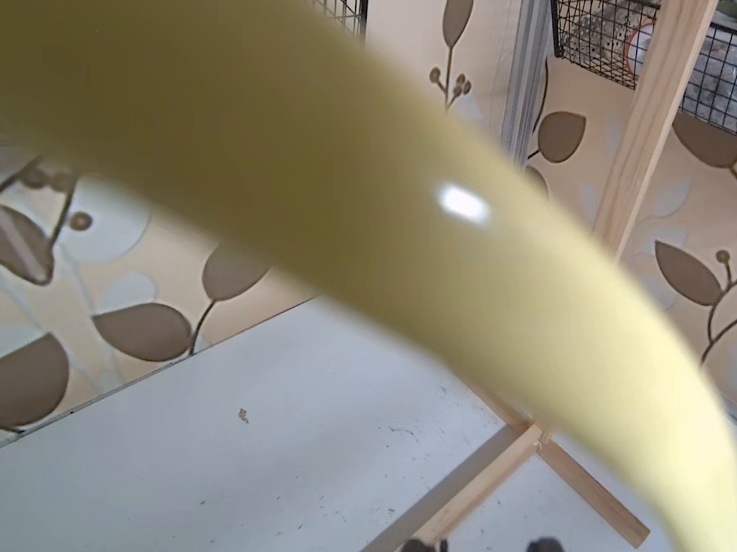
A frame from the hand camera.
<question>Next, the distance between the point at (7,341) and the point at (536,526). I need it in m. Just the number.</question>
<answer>0.514</answer>
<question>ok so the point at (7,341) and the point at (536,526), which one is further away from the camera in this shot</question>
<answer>point at (7,341)</answer>
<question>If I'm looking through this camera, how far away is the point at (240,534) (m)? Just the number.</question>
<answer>0.446</answer>
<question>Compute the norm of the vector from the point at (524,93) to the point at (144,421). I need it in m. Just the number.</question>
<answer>0.621</answer>
